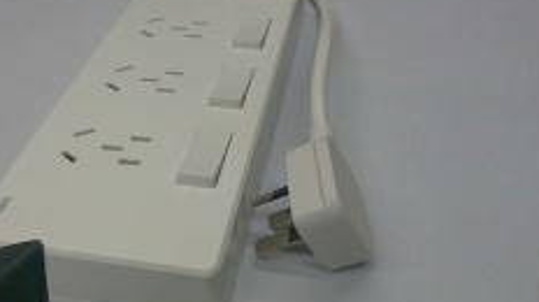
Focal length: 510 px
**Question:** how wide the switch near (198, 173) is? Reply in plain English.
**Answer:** The switch near (198, 173) is roughly 1.4 cm across.

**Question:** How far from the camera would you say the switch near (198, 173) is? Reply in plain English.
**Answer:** Relative to the camera, the switch near (198, 173) sits at a depth of 17.3 cm.

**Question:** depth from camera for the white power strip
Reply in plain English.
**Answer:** In camera coordinates, the white power strip has a depth of 17.4 cm.

